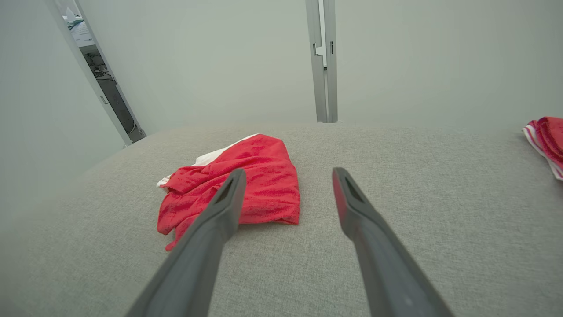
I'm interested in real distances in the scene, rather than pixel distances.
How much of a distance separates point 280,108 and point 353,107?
0.889 feet

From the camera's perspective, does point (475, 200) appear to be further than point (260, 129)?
No

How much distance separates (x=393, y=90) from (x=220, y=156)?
2.011 ft

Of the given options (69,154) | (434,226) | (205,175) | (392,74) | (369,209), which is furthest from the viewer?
(69,154)

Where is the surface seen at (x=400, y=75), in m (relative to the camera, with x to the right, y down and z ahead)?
(0.359, -0.248, 0.648)

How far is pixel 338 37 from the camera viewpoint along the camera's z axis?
654 mm

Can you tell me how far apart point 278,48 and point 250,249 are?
26.99 inches

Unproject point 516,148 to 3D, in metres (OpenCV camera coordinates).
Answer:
(0.336, -0.013, 0.296)

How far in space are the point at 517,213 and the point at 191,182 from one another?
350mm

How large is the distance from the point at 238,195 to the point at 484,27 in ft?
2.509

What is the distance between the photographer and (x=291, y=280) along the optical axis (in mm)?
200

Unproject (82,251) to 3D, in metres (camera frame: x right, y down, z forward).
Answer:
(-0.269, 0.127, 0.284)

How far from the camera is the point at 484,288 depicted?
16.4 centimetres

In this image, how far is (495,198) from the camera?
0.229 m

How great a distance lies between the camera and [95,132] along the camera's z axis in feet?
2.847

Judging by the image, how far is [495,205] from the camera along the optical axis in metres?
0.221

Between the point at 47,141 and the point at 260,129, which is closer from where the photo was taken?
the point at 260,129

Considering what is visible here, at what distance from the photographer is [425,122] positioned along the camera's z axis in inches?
27.08

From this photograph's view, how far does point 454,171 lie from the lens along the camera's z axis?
27.3 centimetres

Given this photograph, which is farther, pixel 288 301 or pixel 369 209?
pixel 288 301

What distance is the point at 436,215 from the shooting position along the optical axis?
0.735 ft

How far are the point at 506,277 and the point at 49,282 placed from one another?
49.2 centimetres

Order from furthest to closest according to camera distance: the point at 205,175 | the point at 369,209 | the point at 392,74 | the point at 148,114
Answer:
the point at 148,114 > the point at 392,74 > the point at 205,175 > the point at 369,209
